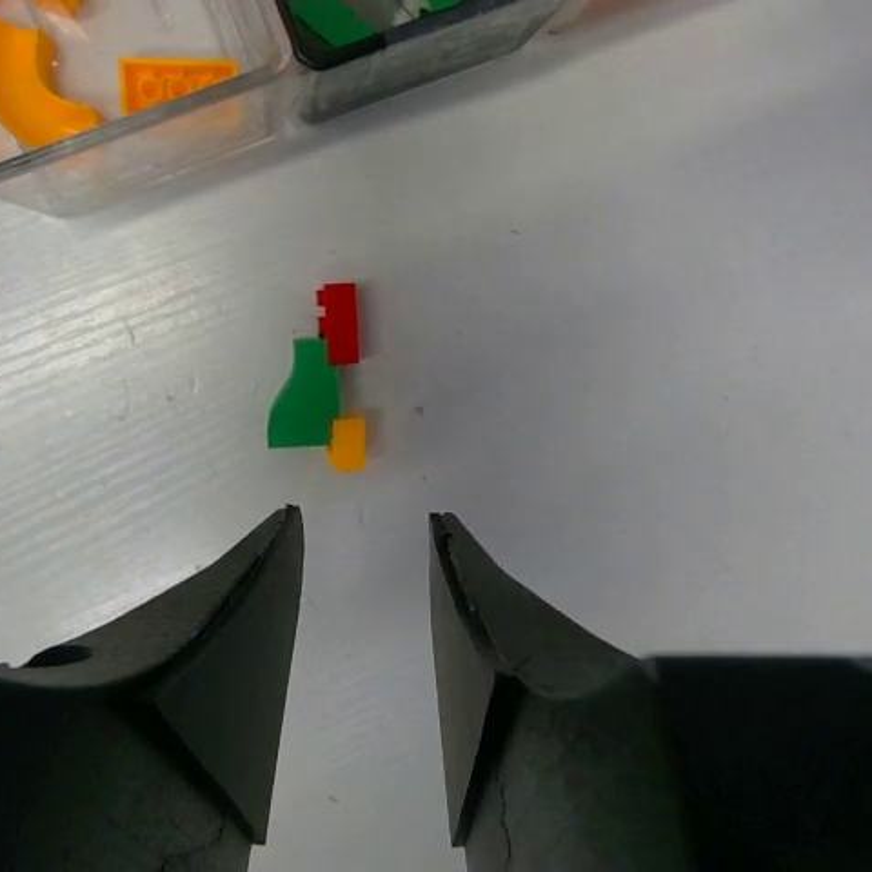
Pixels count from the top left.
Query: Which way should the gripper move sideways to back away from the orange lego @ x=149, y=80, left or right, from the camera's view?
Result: right
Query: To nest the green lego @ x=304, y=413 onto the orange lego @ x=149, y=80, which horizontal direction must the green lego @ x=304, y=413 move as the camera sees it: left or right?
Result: left
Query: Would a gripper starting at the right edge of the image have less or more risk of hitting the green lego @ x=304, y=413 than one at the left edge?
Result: less
